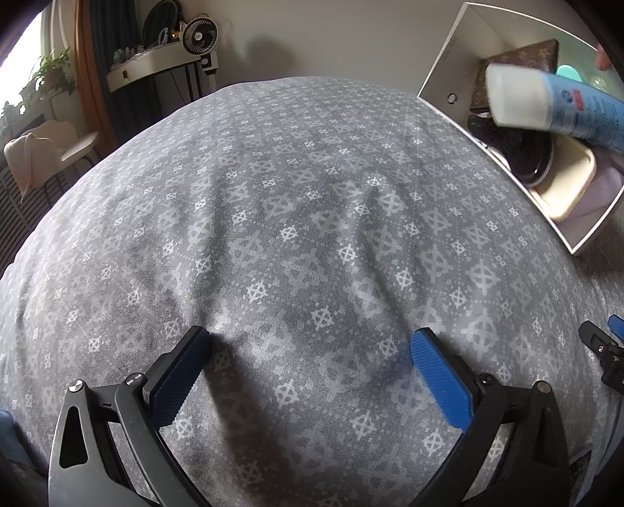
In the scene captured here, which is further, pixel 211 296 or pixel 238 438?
pixel 211 296

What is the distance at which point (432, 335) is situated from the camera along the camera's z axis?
10.0 centimetres

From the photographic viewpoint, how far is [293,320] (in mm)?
126

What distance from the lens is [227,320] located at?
0.413 feet

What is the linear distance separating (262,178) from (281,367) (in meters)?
0.154

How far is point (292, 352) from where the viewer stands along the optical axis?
0.115 m

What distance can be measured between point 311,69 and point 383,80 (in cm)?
30.6

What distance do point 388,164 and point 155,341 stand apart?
244 mm

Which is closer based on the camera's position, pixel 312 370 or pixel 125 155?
pixel 312 370

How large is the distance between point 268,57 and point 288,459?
119.0 cm

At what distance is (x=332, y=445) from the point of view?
8.6 cm

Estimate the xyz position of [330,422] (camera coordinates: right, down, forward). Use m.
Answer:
(0.009, 0.081, 0.094)

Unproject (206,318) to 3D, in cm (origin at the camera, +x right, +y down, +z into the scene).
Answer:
(-6.2, 3.8, 12.6)

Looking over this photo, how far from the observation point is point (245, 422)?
92mm

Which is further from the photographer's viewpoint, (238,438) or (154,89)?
(154,89)

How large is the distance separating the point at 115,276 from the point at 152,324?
64 mm

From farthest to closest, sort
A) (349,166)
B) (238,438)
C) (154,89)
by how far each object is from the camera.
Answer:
(154,89) > (349,166) > (238,438)

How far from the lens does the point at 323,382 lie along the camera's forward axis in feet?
0.347

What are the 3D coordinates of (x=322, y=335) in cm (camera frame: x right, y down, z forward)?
(0.6, 4.3, 12.0)

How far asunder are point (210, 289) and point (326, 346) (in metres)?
0.077

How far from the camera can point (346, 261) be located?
14.8 cm

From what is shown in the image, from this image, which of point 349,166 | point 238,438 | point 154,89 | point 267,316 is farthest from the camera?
point 154,89

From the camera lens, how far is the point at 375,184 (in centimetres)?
19.8
